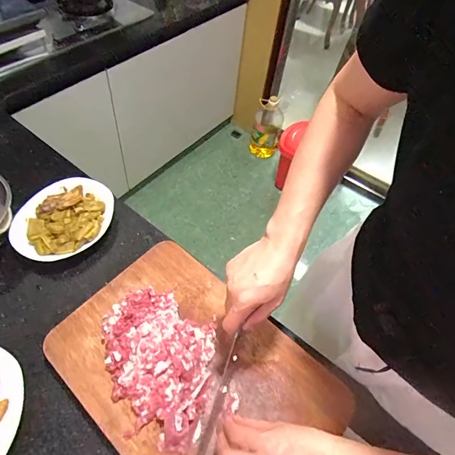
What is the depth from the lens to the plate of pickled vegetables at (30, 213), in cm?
64.4
